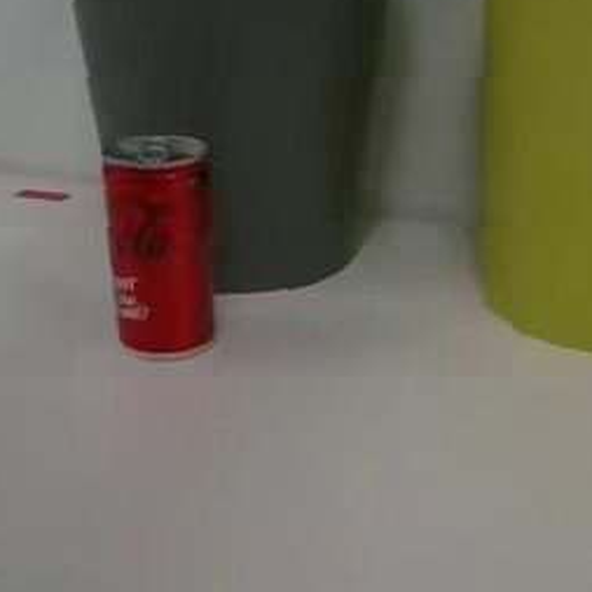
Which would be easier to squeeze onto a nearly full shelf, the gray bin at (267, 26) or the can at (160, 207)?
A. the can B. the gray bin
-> A
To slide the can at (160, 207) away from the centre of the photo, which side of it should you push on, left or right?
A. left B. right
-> B
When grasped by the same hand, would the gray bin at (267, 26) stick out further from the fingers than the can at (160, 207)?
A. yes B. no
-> A
